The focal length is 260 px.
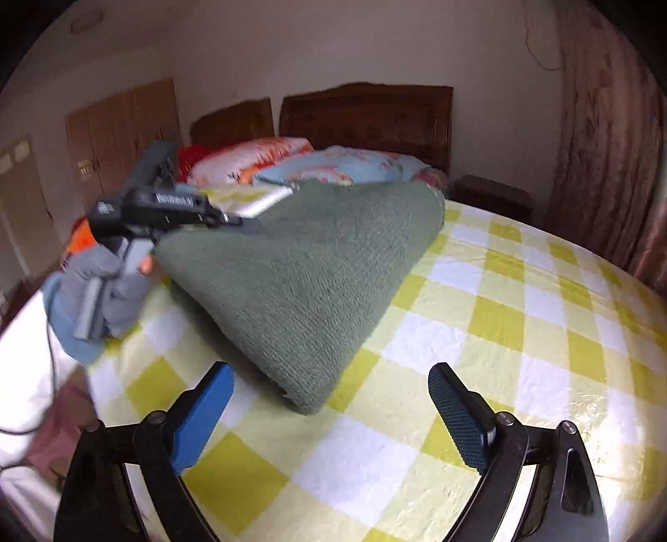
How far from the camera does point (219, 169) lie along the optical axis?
1.085 metres

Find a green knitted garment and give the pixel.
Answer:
[300, 267]

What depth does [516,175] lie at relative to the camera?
116.4 centimetres

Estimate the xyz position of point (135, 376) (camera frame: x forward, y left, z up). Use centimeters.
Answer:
(18.1, 18.6, -8.0)

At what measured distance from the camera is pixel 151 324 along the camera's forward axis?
235 mm

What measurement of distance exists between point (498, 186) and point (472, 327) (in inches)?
59.38

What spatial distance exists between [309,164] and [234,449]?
3.805 ft

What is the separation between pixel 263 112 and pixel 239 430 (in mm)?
2637

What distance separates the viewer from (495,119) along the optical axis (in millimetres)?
1043

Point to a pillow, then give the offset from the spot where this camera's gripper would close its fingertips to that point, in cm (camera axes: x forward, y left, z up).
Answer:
[246, 160], offset (98.3, 42.6, 68.9)

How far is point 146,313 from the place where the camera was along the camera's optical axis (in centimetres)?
25.0

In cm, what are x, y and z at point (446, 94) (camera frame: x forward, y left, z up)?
(110.0, -70.0, 120.5)

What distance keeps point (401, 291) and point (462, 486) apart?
182 millimetres

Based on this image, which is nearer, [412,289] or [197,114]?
[412,289]

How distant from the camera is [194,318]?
0.773 ft

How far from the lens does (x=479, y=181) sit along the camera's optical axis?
1.275 meters

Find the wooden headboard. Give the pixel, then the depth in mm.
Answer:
[367, 112], 1453 mm

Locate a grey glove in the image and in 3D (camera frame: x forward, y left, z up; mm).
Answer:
(112,274), at (176, 207, 16)

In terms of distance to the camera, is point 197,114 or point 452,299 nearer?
point 452,299

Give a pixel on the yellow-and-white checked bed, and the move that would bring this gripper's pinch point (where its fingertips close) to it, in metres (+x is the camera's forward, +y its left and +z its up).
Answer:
(479, 333), offset (0.066, -0.127, 0.000)

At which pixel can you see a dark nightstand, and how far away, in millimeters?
(492, 195), 1095 millimeters

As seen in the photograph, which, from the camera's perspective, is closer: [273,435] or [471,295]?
[273,435]

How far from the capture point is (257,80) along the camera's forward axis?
1.807 m
